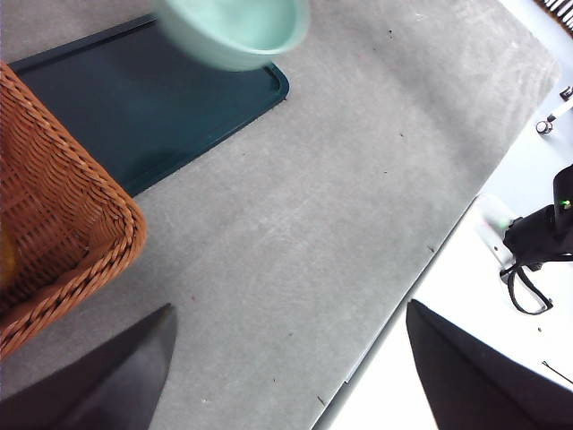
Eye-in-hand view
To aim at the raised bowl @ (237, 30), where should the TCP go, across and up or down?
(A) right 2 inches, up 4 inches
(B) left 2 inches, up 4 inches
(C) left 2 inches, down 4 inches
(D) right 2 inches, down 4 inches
(B) left 2 inches, up 4 inches
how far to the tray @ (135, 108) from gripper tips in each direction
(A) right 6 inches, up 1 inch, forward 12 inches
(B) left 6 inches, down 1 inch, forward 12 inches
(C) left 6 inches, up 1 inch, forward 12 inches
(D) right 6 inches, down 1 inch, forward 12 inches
(C) left 6 inches, up 1 inch, forward 12 inches
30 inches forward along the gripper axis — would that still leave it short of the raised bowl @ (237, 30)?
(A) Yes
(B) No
(B) No
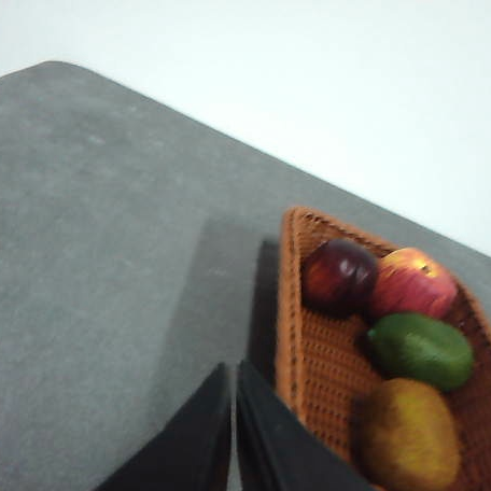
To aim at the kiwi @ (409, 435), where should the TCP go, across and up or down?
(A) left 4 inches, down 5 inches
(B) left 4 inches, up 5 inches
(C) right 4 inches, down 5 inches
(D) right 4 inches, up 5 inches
(C) right 4 inches, down 5 inches
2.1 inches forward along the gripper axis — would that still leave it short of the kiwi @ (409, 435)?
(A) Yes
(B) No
(A) Yes
